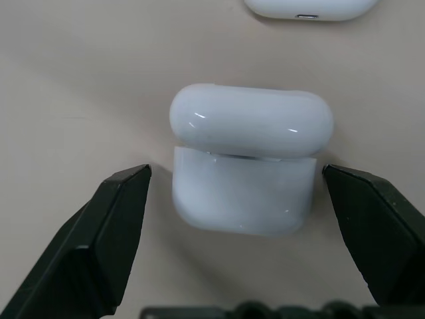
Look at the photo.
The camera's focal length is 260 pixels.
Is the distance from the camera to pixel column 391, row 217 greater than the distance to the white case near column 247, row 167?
No
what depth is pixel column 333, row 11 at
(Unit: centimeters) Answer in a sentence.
Pixel column 333, row 11 sits 8.6 centimeters from the camera.
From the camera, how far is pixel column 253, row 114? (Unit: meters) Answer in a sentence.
The depth of pixel column 253, row 114 is 0.075 meters.
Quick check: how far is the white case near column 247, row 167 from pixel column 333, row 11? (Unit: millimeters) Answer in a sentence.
The distance of the white case near column 247, row 167 from pixel column 333, row 11 is about 60 millimeters.
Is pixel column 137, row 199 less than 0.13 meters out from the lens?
Yes
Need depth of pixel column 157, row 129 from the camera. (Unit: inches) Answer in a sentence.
The distance between the lens and pixel column 157, row 129 is 4.1 inches.
